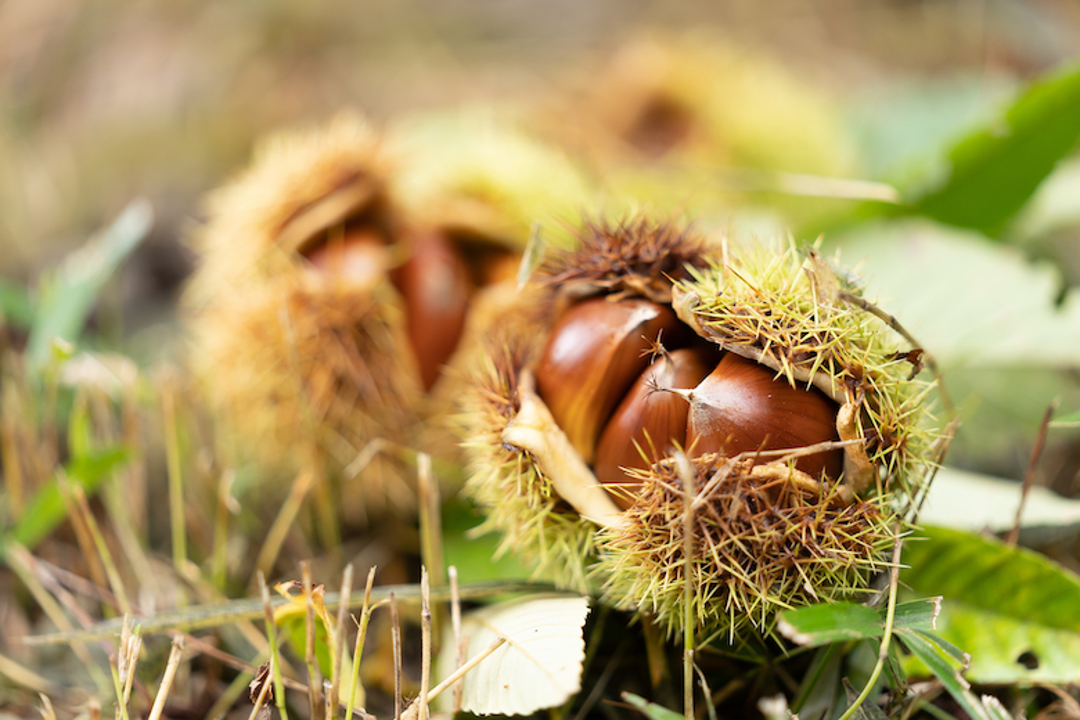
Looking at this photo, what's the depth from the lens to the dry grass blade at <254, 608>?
about 15.7 centimeters
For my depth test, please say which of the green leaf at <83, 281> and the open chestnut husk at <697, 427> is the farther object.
the green leaf
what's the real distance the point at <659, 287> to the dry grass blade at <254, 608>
about 8.5 centimeters
